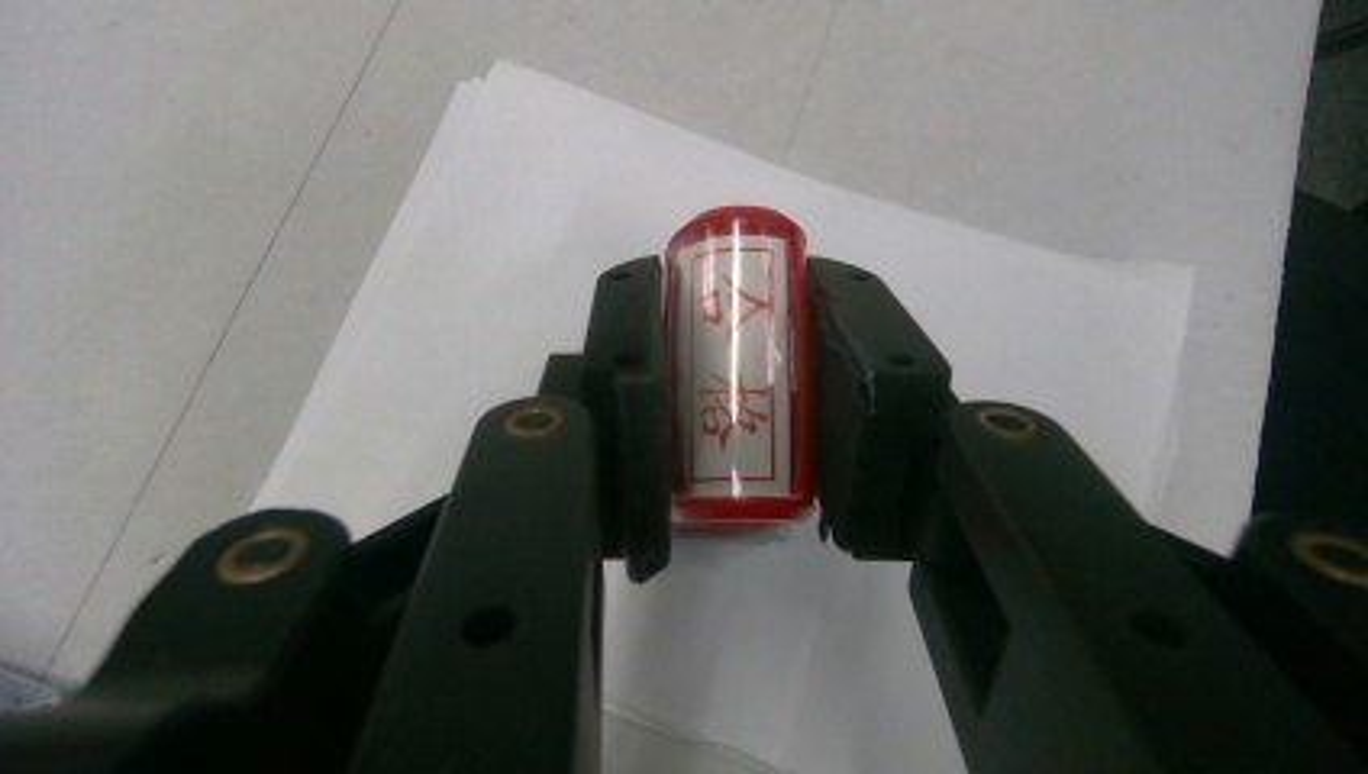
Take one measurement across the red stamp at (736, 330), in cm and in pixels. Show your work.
True span ≈ 4.7 cm
Edge pixels: (732, 207), (744, 523)
Span in the image = √((744 − 732)² + (523 − 207)²) = 316 px
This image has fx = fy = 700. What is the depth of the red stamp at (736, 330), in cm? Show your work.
Distance from the camera = focal length × true span ÷ span in the image = 700 × 4.7 ÷ 316 = 10.4 cm
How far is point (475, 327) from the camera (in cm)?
13.4
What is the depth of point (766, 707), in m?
0.122
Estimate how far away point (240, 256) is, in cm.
13.7
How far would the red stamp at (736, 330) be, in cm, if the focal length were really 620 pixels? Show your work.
Distance from the camera = focal length × true span ÷ span in the image = 620 × 4.7 ÷ 316 = 9.2 cm
